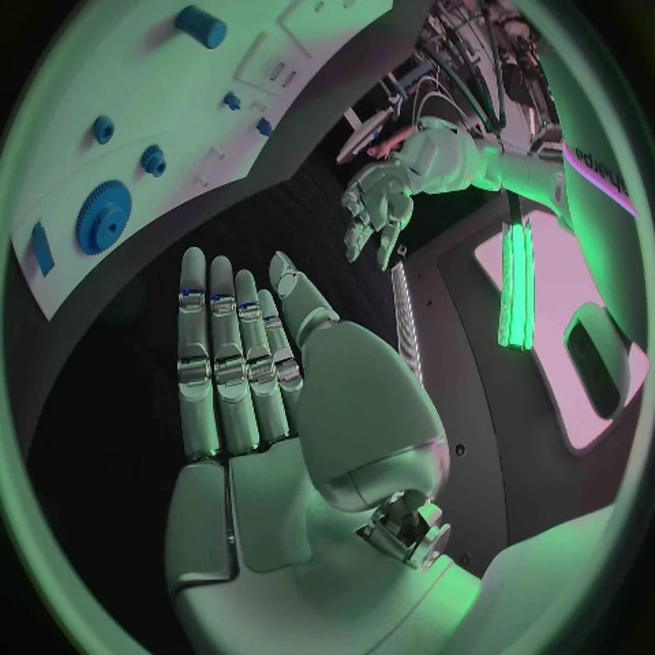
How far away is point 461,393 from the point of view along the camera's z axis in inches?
47.23

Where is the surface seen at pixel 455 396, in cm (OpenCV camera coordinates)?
(107.7, 44.6, 122.9)

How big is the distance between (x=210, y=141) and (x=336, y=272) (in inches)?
50.98

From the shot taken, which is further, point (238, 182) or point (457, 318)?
point (457, 318)

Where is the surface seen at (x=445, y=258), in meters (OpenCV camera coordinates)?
(1.712, -0.776, 2.162)

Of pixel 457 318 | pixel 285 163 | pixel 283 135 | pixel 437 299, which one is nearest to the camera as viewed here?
pixel 283 135

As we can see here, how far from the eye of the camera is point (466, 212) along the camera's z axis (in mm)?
2144

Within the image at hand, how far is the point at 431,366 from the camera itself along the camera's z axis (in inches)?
60.01

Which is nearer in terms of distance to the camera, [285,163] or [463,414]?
[285,163]

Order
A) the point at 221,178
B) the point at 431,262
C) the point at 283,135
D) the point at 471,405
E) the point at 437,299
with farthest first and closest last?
the point at 431,262, the point at 437,299, the point at 471,405, the point at 283,135, the point at 221,178

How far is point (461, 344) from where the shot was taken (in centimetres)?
140.8

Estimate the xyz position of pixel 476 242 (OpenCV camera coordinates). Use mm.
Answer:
(2077, -926, 1859)

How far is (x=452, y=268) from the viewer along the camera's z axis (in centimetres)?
197.7

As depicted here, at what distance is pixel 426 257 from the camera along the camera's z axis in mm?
2487

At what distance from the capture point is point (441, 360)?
4.868 feet

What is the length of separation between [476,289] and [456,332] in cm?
50.4

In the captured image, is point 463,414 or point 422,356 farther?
point 422,356

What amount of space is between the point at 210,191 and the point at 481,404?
1.751 metres

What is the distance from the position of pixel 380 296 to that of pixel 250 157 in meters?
1.908

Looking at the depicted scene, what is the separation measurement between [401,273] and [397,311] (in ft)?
1.916

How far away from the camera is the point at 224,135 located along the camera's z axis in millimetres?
174

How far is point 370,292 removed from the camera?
183.7 centimetres

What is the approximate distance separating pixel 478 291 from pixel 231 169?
2.220 metres
